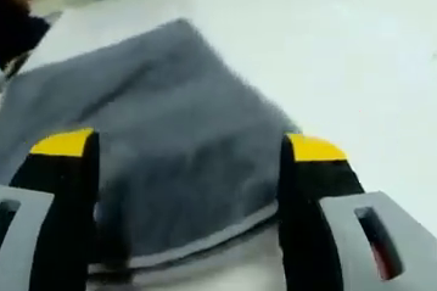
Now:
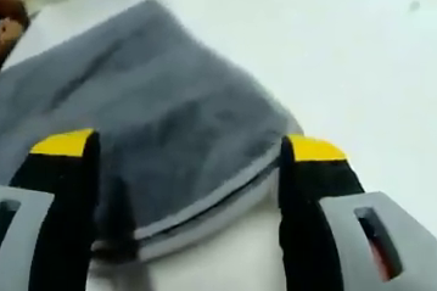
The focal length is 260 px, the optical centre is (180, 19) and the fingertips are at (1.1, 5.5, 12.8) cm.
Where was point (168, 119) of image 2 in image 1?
[201, 152]
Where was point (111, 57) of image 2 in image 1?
[142, 78]
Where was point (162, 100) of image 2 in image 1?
[194, 128]
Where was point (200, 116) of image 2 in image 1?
[232, 147]
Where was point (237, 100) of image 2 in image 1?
[268, 135]
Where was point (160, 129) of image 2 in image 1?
[193, 161]
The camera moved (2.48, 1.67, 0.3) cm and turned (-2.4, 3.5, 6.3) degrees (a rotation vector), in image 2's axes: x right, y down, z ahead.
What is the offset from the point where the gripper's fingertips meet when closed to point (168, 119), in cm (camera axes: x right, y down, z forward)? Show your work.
In image 1: (201, 152)
Lens distortion: too large to triangulate
Depth by eye ~ 18.6 cm
Right of the camera ~ -0.9 cm
Down from the camera ~ 7.6 cm
Offset = (right, down, depth) - fingertips = (-0.9, 7.6, 18.6) - (1.1, 5.5, 12.8) = (-2.0, 2.1, 5.8) cm
If I closed now, would that point be between the fingertips? no
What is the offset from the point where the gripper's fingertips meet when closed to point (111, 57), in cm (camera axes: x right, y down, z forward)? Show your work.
In image 1: (142, 78)
Lens distortion: too large to triangulate
Depth by eye ~ 31.2 cm
Right of the camera ~ -8.6 cm
Down from the camera ~ 4.8 cm
Offset = (right, down, depth) - fingertips = (-8.6, 4.8, 31.2) - (1.1, 5.5, 12.8) = (-9.7, -0.7, 18.4) cm
If I closed now, would that point be between the fingertips? no
